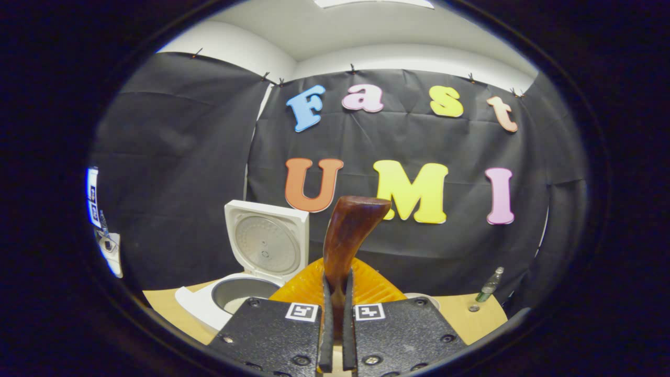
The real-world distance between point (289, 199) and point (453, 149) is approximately 34.8 inches.
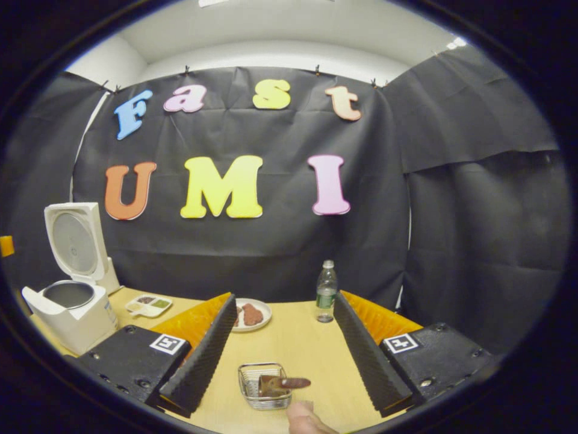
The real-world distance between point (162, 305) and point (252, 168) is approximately 29.0 inches.
